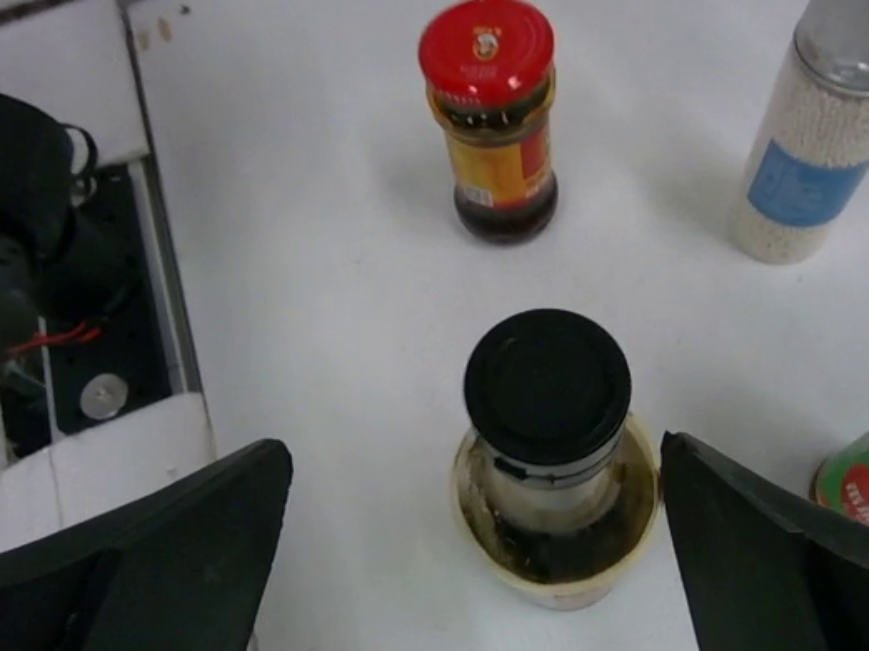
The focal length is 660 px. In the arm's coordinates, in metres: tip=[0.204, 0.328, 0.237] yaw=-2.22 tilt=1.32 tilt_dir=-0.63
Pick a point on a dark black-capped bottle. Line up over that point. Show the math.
Dark black-capped bottle: at (547, 386)
Spot straight below the gripper: (473, 450)
Gap right in the picture ≈ 0.017 m
Gap up in the picture ≈ 0.002 m
Picture right, in the arm's axes = (cos(yaw), sin(yaw)) = (cos(-2.22), sin(-2.22)) = (-0.605, -0.797)
Picture up, in the arm's axes = (-sin(yaw), cos(yaw)) = (0.797, -0.605)
Move = gap right × picture right + gap up × picture up = 0.017 × (-0.605, -0.797) + 0.002 × (0.797, -0.605) = (-0.009, -0.015) m
New position = tip + move = (0.204, 0.328) + (-0.009, -0.015) = (0.195, 0.313) m
Distance to move = √((-0.009)² + (-0.015)²) = 0.017 m
Lined up to begin with (within 0.02 m)? 0.017 < 0.02, so yes
